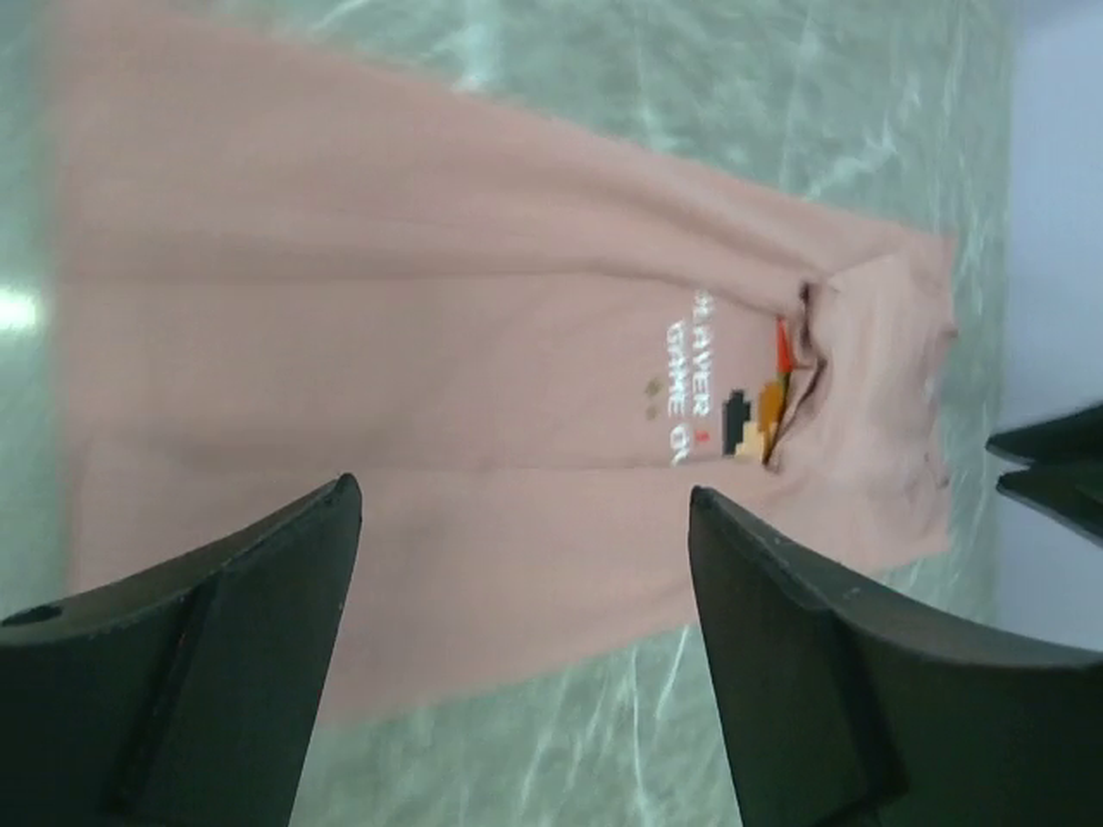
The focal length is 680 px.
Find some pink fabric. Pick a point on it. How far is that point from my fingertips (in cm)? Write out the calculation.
Where the fingertips would meet: at (522, 498), depth ≈ 14.9 cm
Pink fabric: at (476, 305), depth ≈ 30.7 cm
Ahead = object depth - fingertip depth = 30.7 - 14.9 = 15.8 cm
Right of the fingertips ≈ -2.7 cm
Down from the fingertips ≈ -6.9 cm
Total distance = √(ahead² + right² + down²) = √(15.8² + (-2.7)² + (-6.9)²) = 17.5 cm
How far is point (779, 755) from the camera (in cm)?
9.0
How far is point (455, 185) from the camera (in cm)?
29.8
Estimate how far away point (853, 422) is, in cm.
49.8
